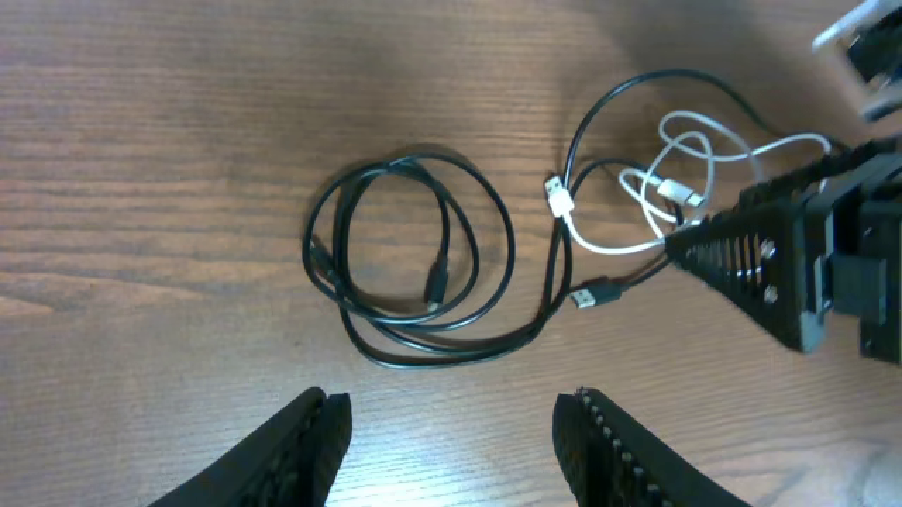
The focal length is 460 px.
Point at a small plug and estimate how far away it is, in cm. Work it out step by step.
Pixel: (437, 282)
Edges: (430, 311), (443, 254)
Apparent span = sqrt((443 - 430)^2 + (311 - 254)^2) = 58 px
Actual span: about 3.8 cm
Distance from the camera = focal length * actual span / apparent span = 460 * 3.8 / 58 = 30.1 cm
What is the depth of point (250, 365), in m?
0.263
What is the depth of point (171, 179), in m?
0.266
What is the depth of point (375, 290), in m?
0.286
